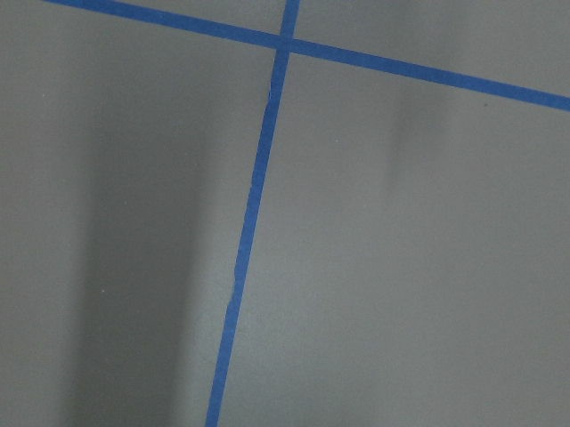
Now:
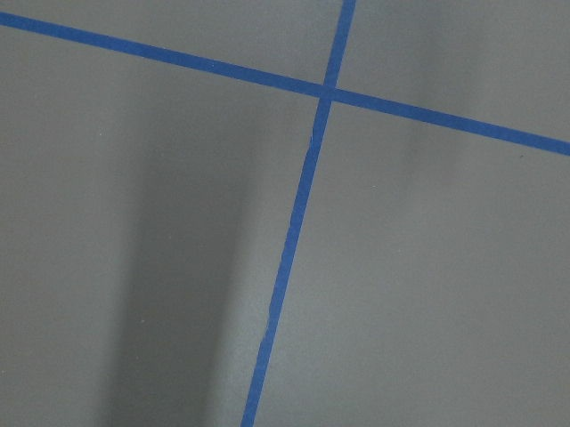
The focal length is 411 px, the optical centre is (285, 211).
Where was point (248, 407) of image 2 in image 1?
[217, 372]
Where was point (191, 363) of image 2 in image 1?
[157, 331]
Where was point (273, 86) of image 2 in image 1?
[227, 38]
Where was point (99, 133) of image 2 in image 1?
[41, 94]
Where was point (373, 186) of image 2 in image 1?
[336, 141]
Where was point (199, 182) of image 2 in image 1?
[153, 143]
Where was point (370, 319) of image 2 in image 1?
[337, 278]
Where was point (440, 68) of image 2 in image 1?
[400, 15]
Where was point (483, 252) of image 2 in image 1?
[447, 204]
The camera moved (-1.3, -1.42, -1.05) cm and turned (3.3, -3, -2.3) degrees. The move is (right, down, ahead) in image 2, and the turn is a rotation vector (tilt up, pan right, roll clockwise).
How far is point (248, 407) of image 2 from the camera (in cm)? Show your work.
Same point in image 1: (217, 372)
Lens distortion: small
With the camera's turn undone = (217, 372) rotated by (-3.3, 3, 2.3) degrees = (231, 396)
Parallax in x = 231 - 248 = -17 px
Pixels from centre = 231 - 285 = -54 px
Depth = (focal length × move right - pixels from centre × move ahead) / parallax = (411 × (-1.3) - (-54) × (-1.05)) / (-17) = (-534.3 - 56.7) / (-17) = -591 / (-17) = 34.8 cm
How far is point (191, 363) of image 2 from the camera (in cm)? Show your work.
Same point in image 1: (157, 331)
Lens distortion: small
With the camera's turn undone = (157, 331) rotated by (-3.3, 3, 2.3) degrees = (173, 350)
Parallax in x = 173 - 191 = -18 px
Pixels from centre = 173 - 285 = -112 px
Depth = (focal length × move right - pixels from centre × move ahead) / parallax = (411 × (-1.3) - (-112) × (-1.05)) / (-18) = (-534.3 - 117.6) / (-18) = -651.9 / (-18) = 36.2 cm
